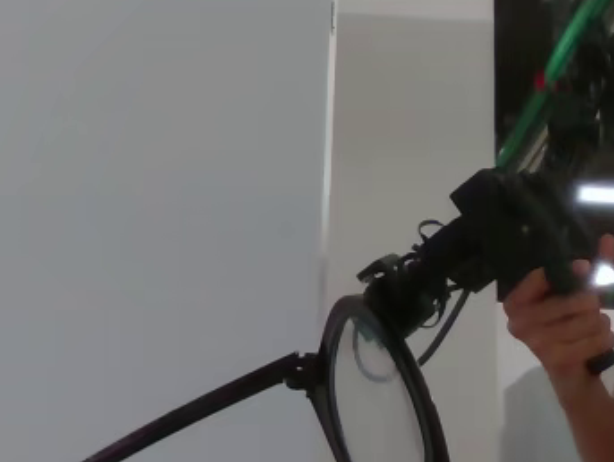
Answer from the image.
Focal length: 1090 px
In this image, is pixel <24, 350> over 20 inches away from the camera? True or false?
True.
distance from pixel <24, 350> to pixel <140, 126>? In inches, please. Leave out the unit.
7.0
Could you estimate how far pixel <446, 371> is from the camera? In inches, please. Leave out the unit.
66.5
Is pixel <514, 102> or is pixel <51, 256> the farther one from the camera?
pixel <514, 102>
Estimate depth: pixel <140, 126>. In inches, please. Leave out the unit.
30.6
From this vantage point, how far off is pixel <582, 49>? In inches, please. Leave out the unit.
46.4
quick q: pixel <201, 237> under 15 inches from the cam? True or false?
False.
